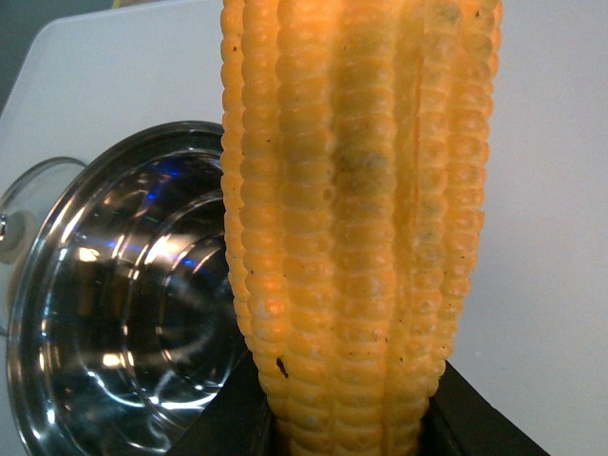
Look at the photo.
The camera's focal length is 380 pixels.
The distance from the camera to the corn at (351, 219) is 60mm.
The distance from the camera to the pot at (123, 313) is 332mm.
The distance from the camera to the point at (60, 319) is 303mm.
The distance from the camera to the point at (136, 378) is 319mm.
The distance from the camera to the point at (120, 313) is 331mm.
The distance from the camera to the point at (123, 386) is 311mm.
